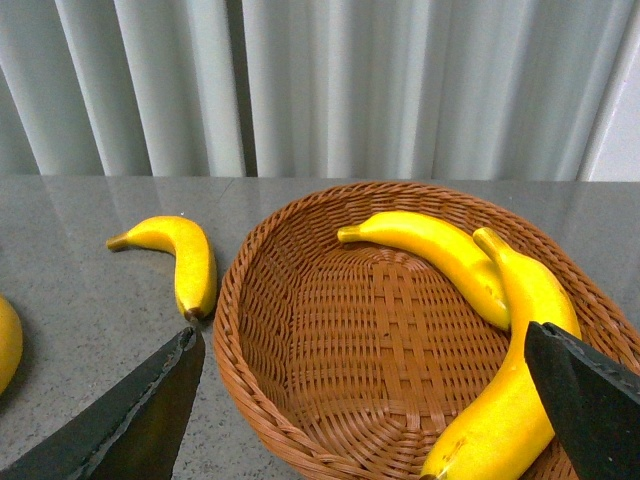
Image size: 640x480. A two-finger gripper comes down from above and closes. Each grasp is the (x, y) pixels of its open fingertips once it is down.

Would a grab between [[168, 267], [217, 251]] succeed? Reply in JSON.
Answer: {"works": true}

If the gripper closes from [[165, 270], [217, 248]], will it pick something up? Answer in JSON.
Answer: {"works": true}

